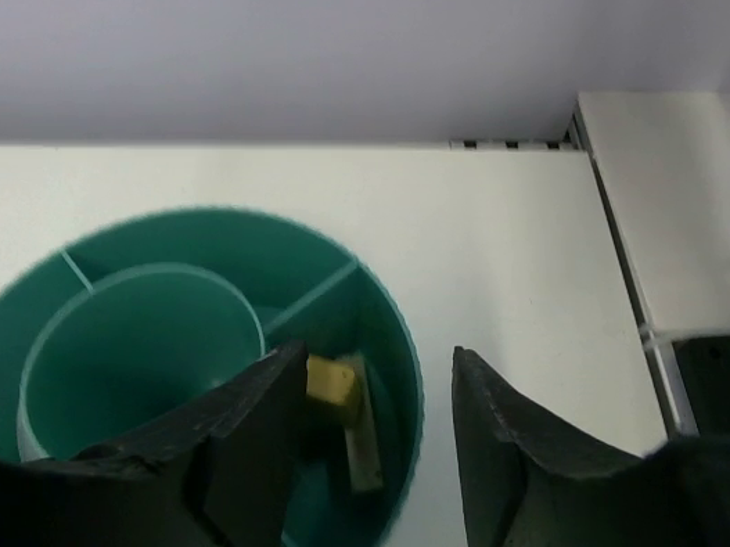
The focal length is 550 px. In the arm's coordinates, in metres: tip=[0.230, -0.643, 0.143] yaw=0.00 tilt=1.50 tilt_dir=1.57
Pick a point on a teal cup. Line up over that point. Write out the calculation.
Teal cup: pixel (155, 335)
Going straight down, the gripper lands at: (376, 431)
Offset right in the picture ≈ -0.069 m
Offset up in the picture ≈ 0.014 m
Picture right, in the arm's axes = (cos(yaw), sin(yaw)) = (cos(0.00), sin(0.00)) = (1.000, 0.000)
Picture up, in the arm's axes = (-sin(yaw), cos(yaw)) = (0.000, 1.000)
Move = offset right * picture right + offset up * picture up = -0.069 * (1.000, 0.000) + 0.014 * (0.000, 1.000) = (-0.069, 0.014) m
Goal = tip + move = (0.230, -0.643) + (-0.069, 0.014) = (0.161, -0.629) m
Distance to move = sqrt((-0.069)^2 + 0.014^2) = 0.070 m
Lined up before the move (within 0.02 m)? 0.070 >= 0.02, so no
